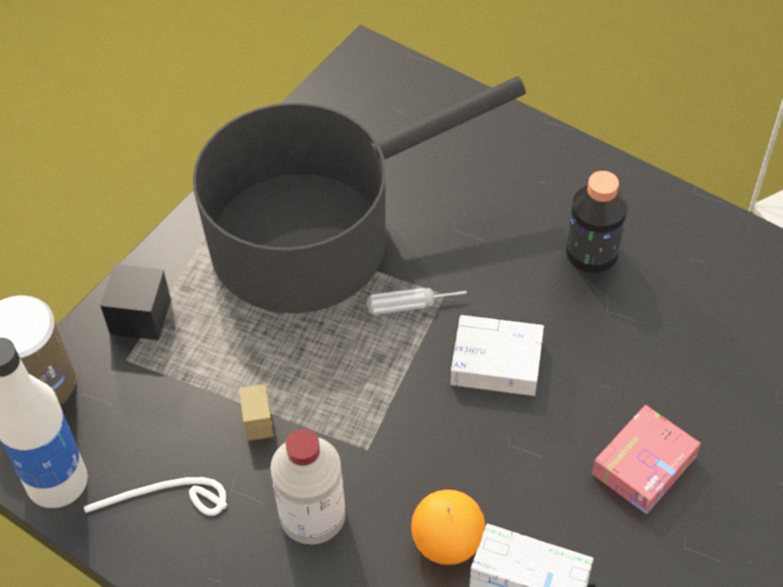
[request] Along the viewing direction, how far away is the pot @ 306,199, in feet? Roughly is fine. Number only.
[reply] 5
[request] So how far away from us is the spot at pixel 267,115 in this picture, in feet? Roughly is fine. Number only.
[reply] 5
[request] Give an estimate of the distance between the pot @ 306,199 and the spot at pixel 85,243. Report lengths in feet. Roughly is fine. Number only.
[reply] 3
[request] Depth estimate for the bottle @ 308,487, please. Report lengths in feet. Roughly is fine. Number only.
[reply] 4
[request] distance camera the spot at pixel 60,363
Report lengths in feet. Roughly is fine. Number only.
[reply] 4
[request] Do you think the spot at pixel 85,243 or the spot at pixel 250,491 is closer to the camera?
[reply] spot at pixel 250,491
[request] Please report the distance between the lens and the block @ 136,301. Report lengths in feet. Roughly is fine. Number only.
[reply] 5
